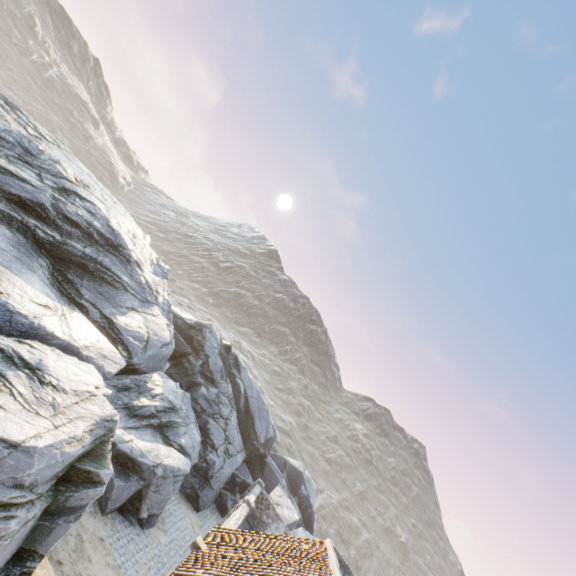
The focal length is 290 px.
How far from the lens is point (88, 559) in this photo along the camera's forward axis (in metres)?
9.17

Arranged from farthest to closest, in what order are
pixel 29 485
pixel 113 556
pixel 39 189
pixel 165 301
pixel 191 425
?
1. pixel 165 301
2. pixel 191 425
3. pixel 39 189
4. pixel 113 556
5. pixel 29 485

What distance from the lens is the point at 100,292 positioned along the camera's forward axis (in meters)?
14.3

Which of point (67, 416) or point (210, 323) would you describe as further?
point (210, 323)

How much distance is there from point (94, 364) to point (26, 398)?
3946 mm

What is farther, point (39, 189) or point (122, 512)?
point (39, 189)

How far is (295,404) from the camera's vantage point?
70750 millimetres

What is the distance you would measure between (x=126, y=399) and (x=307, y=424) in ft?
200

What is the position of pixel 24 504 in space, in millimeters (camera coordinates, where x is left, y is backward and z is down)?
(5417, -5926, 4454)

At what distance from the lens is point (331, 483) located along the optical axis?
57719mm

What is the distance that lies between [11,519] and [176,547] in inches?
427

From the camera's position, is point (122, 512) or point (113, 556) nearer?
point (113, 556)

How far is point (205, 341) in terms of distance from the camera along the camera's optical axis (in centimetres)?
2359

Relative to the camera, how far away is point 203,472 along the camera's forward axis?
18.1m

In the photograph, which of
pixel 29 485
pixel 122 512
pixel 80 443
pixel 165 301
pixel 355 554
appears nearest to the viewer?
pixel 29 485

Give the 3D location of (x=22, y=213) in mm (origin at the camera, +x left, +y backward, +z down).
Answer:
(10908, -11812, -3045)

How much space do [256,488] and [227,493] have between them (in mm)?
2292

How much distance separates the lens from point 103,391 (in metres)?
9.38

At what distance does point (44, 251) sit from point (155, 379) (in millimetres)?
8435

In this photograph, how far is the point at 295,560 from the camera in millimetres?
8789

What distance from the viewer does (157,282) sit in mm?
19703

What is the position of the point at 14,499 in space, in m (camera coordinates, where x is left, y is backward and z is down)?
(5.40, -5.69, 4.19)

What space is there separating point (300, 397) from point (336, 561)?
72.4 m
